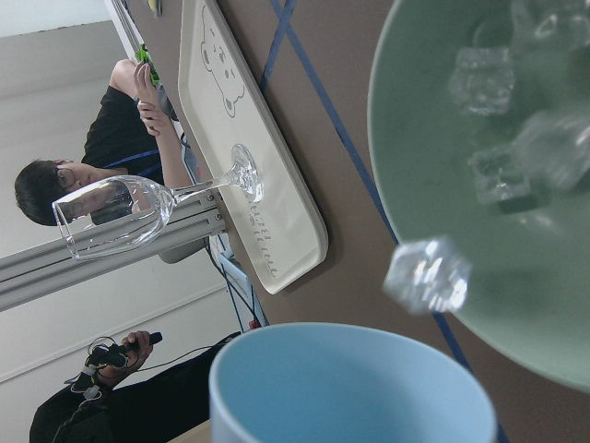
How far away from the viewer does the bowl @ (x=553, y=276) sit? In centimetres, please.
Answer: 16.0 centimetres.
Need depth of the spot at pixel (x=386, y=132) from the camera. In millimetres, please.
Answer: 174 millimetres.
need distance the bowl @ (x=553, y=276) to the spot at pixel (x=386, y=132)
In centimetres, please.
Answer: 8.3 centimetres.
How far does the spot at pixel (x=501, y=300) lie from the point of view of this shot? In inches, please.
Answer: 6.4 inches.
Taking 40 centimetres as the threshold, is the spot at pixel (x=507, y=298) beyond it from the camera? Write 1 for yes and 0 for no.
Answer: 0
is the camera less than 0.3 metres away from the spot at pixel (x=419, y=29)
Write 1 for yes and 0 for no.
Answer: 1
